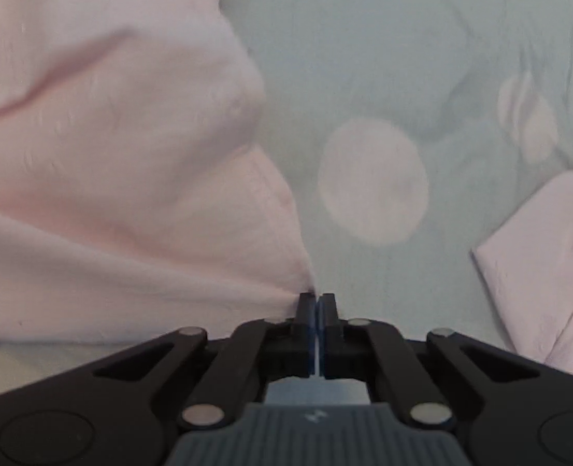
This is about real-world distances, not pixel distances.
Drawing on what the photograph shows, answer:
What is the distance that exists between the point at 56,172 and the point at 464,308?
9.92 inches

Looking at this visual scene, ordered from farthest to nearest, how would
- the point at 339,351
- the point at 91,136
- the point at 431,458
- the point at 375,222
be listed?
the point at 375,222, the point at 91,136, the point at 339,351, the point at 431,458

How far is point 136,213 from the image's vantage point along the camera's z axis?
16.1 cm

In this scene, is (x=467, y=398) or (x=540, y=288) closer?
(x=467, y=398)

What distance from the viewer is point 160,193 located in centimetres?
16.1

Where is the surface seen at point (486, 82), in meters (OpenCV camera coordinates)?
(0.156, -0.117, 0.259)

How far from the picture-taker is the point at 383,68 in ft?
0.782

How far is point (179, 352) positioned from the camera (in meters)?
0.084

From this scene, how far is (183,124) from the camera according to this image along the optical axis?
0.522 ft

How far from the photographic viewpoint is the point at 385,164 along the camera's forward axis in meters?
0.234

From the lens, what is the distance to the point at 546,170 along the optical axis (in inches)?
10.51

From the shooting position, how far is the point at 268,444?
53mm

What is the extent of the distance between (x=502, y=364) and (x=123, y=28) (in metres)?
0.201

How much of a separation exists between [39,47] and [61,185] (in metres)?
0.077

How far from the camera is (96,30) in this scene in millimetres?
156

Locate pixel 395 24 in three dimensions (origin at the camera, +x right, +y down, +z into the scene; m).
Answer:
(0.077, -0.151, 0.244)

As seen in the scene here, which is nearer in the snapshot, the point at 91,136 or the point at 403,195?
the point at 91,136

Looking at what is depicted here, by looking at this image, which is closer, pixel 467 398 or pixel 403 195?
pixel 467 398

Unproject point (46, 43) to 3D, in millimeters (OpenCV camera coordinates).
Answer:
(-123, -91, 150)

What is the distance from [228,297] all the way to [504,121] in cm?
24.5

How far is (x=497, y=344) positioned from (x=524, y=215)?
3.83 inches

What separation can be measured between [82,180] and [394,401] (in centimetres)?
14.8

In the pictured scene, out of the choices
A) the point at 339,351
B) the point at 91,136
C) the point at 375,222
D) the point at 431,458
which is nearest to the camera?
the point at 431,458
